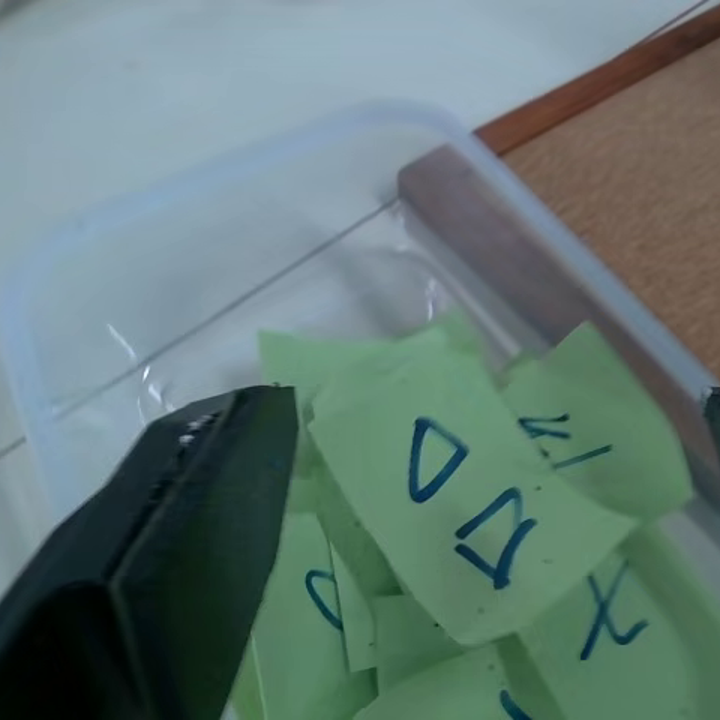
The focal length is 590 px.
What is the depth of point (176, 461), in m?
0.068
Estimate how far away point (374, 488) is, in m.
0.156
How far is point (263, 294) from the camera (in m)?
0.214
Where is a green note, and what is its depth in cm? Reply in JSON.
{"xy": [482, 531], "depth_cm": 14.8}
